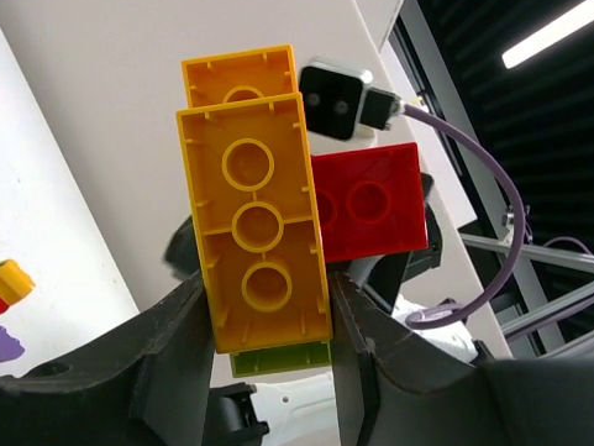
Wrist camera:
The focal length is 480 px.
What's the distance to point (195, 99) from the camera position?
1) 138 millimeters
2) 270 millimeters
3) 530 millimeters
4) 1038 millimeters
1
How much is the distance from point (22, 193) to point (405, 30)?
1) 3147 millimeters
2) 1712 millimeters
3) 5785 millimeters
1
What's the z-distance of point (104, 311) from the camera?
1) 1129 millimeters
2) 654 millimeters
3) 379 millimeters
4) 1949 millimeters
2
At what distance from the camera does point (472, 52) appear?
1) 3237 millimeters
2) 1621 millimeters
1
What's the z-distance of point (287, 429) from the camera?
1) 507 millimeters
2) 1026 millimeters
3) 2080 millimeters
1
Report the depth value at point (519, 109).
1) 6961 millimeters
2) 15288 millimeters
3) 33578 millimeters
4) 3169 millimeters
4
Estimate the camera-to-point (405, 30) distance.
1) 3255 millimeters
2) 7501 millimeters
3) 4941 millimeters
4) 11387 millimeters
1
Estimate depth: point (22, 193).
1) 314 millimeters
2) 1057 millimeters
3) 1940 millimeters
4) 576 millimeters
4
